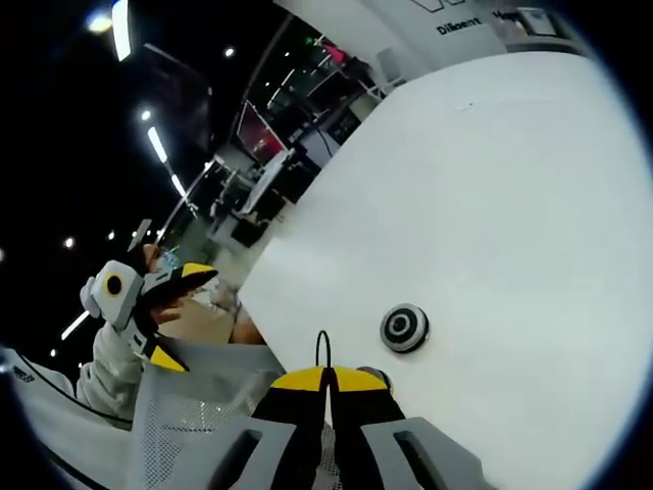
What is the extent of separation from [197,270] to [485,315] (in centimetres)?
29.4

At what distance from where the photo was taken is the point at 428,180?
27.4 centimetres

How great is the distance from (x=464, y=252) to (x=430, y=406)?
14.1 cm

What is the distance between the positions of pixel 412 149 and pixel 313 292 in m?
0.319

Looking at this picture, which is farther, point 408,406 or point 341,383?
point 408,406

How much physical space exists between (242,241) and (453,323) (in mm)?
3752

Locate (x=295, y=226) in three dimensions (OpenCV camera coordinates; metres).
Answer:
(-0.085, -0.082, 0.533)

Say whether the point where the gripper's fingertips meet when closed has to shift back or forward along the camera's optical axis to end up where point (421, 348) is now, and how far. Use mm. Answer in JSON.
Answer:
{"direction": "forward", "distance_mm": 34}

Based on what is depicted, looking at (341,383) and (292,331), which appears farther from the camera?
(292,331)

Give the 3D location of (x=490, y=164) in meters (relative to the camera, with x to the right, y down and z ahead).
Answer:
(0.207, -0.121, 0.200)

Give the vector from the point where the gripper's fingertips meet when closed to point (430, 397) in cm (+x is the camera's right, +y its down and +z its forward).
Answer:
(7.4, 4.5, 0.2)

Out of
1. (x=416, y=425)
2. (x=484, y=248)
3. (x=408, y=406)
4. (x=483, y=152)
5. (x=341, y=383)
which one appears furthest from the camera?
(x=483, y=152)

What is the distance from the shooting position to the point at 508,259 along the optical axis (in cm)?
13.9

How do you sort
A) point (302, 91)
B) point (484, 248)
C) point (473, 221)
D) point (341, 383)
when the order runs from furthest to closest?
point (302, 91) → point (473, 221) → point (484, 248) → point (341, 383)

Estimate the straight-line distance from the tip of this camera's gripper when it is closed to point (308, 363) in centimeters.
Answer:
13.3

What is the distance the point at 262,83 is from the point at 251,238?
2.795 metres

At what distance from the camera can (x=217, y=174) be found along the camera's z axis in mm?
3645

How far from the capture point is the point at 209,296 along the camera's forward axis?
0.648 meters

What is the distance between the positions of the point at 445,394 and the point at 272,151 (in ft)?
2.663

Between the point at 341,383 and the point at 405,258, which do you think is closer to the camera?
the point at 341,383

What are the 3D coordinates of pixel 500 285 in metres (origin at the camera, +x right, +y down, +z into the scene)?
(0.141, 0.022, 0.136)

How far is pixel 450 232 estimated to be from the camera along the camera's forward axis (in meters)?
0.203

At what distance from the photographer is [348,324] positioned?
0.769ft

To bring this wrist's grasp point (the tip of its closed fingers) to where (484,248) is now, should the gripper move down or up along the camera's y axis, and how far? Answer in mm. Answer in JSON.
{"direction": "up", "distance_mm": 71}

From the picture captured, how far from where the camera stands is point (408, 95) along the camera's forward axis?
1.960ft

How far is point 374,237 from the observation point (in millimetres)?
289

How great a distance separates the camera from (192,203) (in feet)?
11.836
